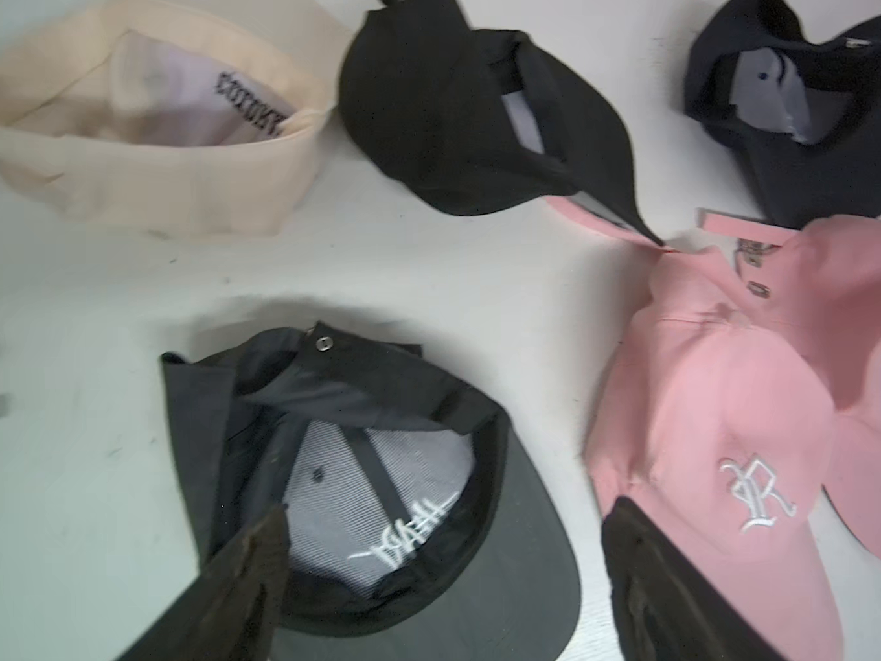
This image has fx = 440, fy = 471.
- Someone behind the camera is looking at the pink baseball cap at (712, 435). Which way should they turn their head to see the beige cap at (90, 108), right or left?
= left
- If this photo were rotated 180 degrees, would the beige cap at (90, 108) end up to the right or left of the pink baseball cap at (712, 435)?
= right
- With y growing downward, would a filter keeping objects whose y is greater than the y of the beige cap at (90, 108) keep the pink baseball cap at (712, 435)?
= yes
